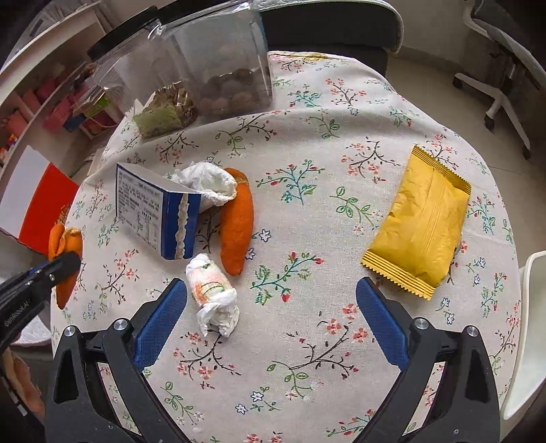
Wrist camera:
[INFO] 3D dist point x=193, y=208 to point x=143, y=273: 8.4 cm
[INFO] farther of point x=197, y=280 and point x=400, y=98: point x=400, y=98
[INFO] point x=143, y=273 distance from lens: 15.9 cm
[INFO] point x=288, y=295 depth estimate: 13.8 cm
